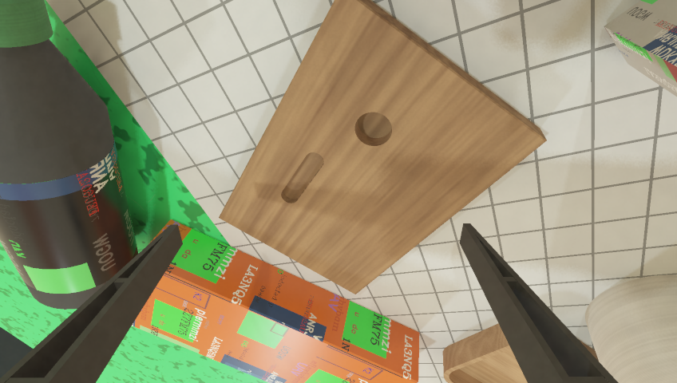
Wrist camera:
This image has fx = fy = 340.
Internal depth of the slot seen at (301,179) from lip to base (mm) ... 3 millimeters
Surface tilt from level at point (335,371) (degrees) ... 0°
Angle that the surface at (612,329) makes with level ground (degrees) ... 87°
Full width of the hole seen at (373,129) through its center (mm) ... 14 millimeters
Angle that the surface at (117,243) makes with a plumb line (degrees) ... 3°
